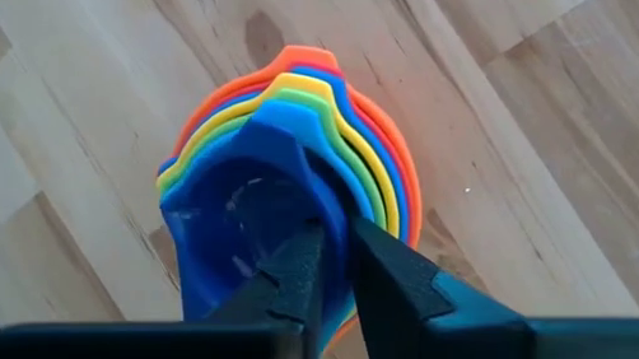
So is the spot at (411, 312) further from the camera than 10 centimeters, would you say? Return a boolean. False
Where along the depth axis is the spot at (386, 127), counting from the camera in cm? 12.0
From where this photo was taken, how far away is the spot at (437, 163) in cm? 17.2
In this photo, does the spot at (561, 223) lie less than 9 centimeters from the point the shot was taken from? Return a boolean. False
